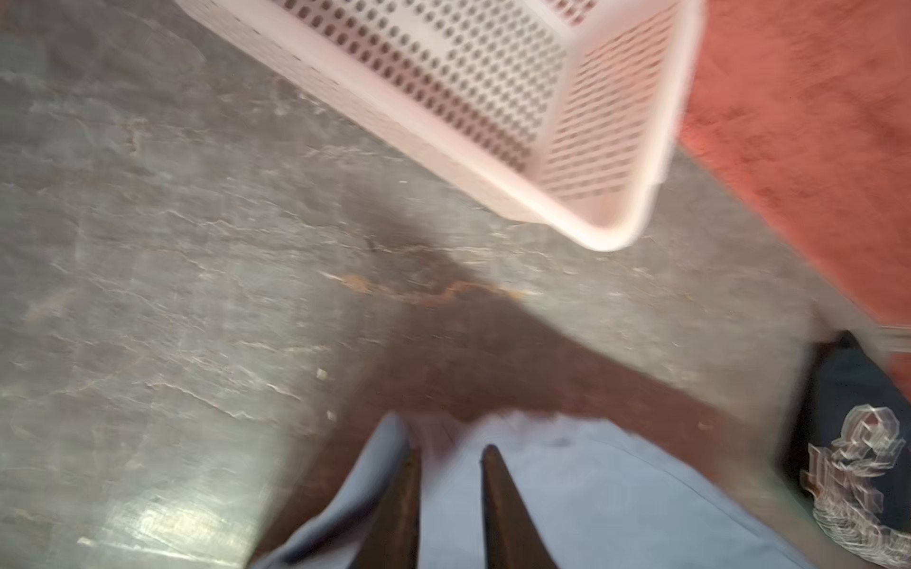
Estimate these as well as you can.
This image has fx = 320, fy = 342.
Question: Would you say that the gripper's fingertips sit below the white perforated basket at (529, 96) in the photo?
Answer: Yes.

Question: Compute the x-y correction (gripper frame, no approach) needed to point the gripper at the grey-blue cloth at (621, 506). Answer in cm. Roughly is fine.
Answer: 16cm right, then 22cm down.

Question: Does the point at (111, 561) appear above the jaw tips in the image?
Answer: No.

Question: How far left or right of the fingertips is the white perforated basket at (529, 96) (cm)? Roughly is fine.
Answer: 8cm right.

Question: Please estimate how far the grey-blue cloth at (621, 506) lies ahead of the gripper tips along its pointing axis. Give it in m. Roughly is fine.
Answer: 0.12m.

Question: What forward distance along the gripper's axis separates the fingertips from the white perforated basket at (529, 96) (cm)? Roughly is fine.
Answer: 28cm.

